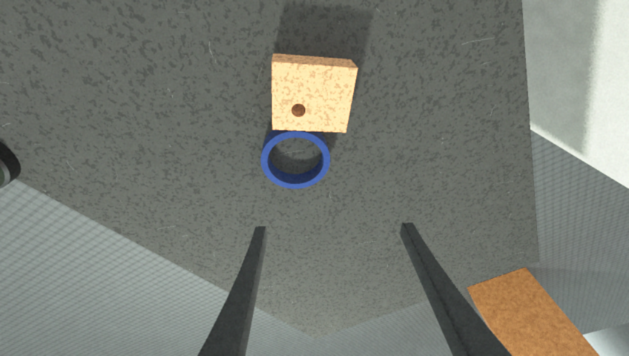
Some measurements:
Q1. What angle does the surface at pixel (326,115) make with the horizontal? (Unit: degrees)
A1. 0°

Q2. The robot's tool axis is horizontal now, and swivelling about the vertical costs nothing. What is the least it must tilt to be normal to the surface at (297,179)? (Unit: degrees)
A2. 1°

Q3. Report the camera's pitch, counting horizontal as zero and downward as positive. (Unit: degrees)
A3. 52°

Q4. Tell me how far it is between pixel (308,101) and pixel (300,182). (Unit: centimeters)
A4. 13 cm

